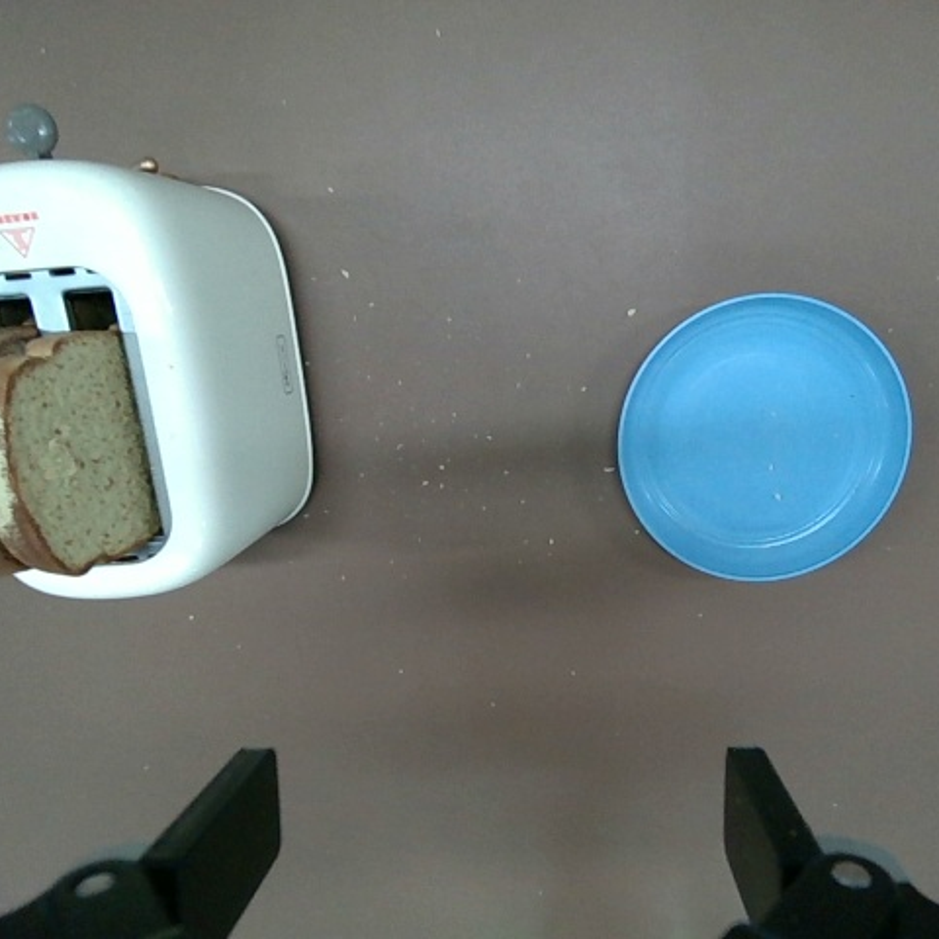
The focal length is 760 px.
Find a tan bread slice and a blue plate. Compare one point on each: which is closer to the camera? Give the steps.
Tan bread slice: pixel (61, 460), depth ≈ 33.7 cm
Blue plate: pixel (765, 421), depth ≈ 52.9 cm
Comparison: 33.7 < 52.9
Closer to the camera: tan bread slice
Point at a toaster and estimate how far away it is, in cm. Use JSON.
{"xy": [61, 245], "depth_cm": 35.8}
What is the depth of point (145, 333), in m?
0.37
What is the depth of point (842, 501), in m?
0.54
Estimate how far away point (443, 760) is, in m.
0.61
